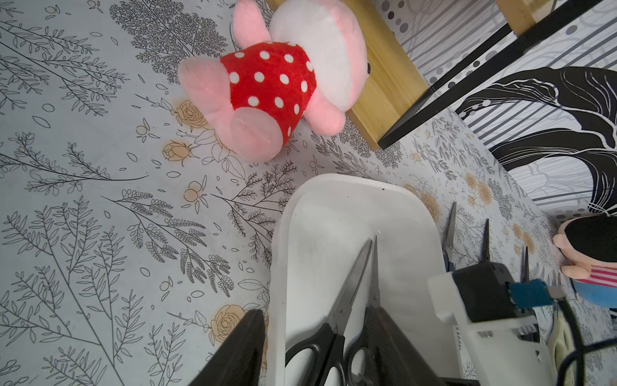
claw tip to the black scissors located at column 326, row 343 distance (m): 0.13
